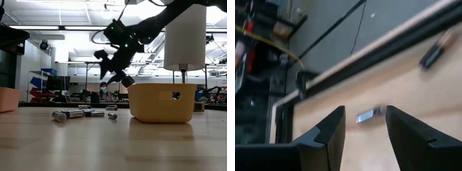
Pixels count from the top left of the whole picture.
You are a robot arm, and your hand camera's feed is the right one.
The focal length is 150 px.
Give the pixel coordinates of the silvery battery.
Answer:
(368, 114)

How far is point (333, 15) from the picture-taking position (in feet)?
6.624

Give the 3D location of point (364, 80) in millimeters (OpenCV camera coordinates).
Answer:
(28, -8, 272)

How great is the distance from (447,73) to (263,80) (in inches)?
123.69

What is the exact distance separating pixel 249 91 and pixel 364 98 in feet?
8.182

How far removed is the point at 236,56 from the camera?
2.105 metres

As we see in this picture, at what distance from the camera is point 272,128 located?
0.547 meters

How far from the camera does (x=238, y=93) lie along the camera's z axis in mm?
1832

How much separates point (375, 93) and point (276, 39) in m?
3.022

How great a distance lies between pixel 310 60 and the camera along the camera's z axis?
2.305 metres

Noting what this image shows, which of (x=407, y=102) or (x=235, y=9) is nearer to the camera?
(x=407, y=102)

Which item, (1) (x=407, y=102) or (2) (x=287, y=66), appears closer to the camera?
(1) (x=407, y=102)

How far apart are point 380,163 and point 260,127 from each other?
350.5cm

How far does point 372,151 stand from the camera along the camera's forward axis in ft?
0.760

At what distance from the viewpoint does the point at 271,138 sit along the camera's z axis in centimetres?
53.7

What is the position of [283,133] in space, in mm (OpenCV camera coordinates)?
(-186, 136, 444)

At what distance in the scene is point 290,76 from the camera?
9.273 ft

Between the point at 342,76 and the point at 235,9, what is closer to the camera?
the point at 342,76
